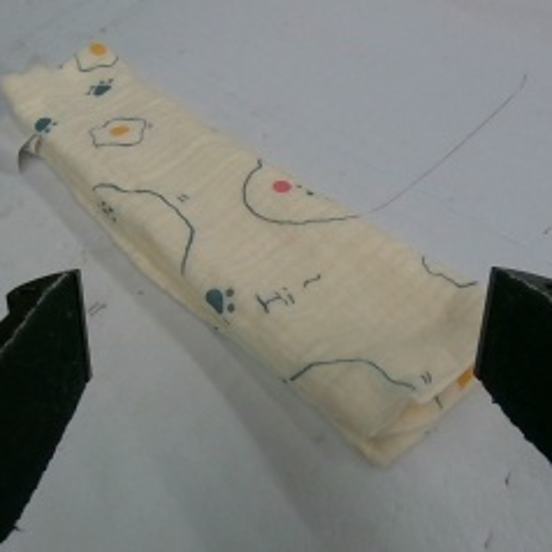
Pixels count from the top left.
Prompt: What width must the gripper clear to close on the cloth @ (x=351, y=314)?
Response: Something like 2.7 in.

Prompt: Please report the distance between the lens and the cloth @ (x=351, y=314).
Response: 6.6 in from the camera.

